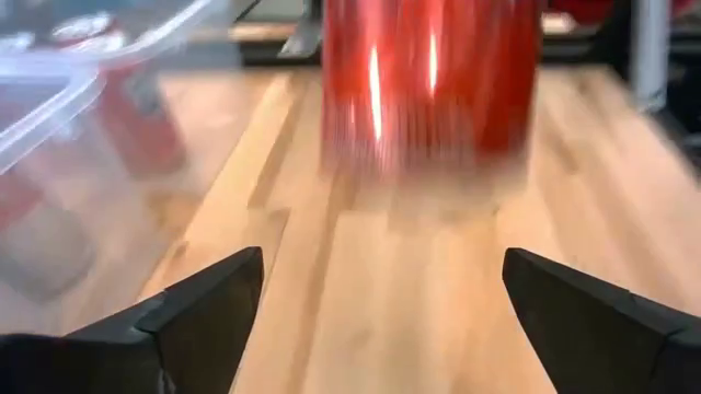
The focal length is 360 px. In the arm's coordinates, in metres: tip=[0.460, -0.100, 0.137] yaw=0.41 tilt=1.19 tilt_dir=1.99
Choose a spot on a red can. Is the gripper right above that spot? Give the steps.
Red can: at (426, 81)
Spot straight below the gripper: below the image
Error right in the image ≈ 0.010 m
Error up in the image ≈ 0.023 m
Image right, in the arm's axes = (cos(yaw), sin(yaw)) = (cos(0.41), sin(0.41)) = (0.917, 0.399)
Image up, in the arm's axes = (-sin(yaw), cos(yaw)) = (-0.399, 0.917)
Move = error right * image right + error up * image up = 0.010 * (0.917, 0.399) + 0.023 * (-0.399, 0.917) = (0.000, 0.025) m
Goal = tip + move = (0.460, -0.100) + (0.000, 0.025) = (0.460, -0.075) m
Length of the move = sqrt(0.000^2 + 0.025^2) = 0.025 m
Lined up (within 0.02 m)? 0.025 >= 0.02, so no
